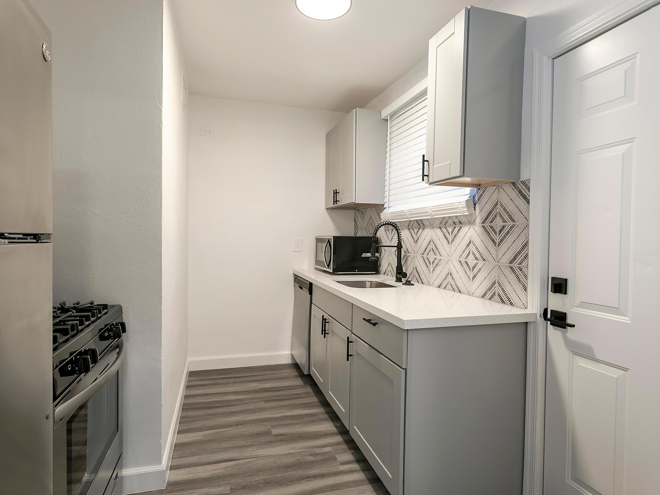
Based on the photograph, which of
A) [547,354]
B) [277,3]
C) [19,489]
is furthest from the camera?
[277,3]

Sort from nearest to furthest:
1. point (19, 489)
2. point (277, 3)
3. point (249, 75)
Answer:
1. point (19, 489)
2. point (277, 3)
3. point (249, 75)

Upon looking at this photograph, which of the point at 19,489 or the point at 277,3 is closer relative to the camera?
the point at 19,489

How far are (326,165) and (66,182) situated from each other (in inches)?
96.1

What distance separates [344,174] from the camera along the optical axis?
3.23 m

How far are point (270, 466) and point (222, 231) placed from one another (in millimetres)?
2065

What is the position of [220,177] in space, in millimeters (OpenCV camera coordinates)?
(-1008, -647, 3370)

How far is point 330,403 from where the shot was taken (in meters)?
2.50

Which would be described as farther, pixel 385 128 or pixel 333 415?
pixel 385 128

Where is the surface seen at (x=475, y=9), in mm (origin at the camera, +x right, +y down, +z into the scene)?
(649, -1069, 1694)

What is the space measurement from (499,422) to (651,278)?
0.82 meters

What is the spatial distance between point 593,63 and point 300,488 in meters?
2.21

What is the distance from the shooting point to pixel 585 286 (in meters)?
1.50

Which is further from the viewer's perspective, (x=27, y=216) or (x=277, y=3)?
(x=277, y=3)

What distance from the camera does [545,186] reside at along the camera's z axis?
1659 millimetres

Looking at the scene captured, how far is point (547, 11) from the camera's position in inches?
65.6

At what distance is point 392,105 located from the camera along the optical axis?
289 centimetres

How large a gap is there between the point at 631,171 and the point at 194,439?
2.46m

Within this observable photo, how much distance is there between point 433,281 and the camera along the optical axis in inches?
100

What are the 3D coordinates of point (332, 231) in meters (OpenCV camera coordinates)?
(0.02, -0.16, 3.76)

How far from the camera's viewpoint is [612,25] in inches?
55.4

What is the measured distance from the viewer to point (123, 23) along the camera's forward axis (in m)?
1.60

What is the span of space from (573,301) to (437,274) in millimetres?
1002
